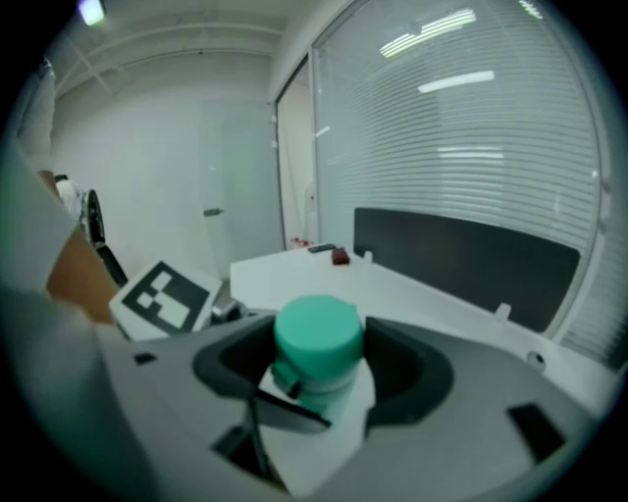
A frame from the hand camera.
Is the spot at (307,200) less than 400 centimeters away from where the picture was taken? yes
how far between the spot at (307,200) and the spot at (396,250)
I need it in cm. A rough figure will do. 199 centimeters
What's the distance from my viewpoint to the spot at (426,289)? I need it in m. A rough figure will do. 0.44 meters
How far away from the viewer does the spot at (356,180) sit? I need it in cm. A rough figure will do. 68 centimeters
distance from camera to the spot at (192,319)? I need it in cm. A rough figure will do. 8 centimeters
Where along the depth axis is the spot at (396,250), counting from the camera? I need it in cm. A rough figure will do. 54 centimeters
